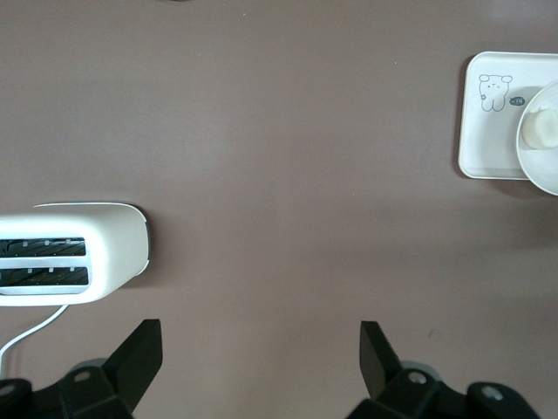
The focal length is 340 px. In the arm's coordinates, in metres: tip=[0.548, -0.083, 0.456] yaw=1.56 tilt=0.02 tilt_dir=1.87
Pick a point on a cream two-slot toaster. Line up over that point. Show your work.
Cream two-slot toaster: pixel (70, 262)
Going straight down, the gripper lands at: (271, 227)
Error right in the picture: about -0.295 m
Error up in the picture: about -0.031 m
Picture right, in the arm's axes = (cos(yaw), sin(yaw)) = (cos(1.56), sin(1.56)) = (0.011, 1.000)
Picture up, in the arm's axes = (-sin(yaw), cos(yaw)) = (-1.000, 0.011)
Move = error right * picture right + error up * picture up = -0.295 * (0.011, 1.000) + (-0.031) * (-1.000, 0.011) = (0.028, -0.295) m
Target = tip + move = (0.548, -0.083) + (0.028, -0.295) = (0.576, -0.378) m
Distance to move = sqrt(0.028^2 + (-0.295)^2) = 0.296 m
Lined up already (within 0.02 m)? 0.296 >= 0.02, so no
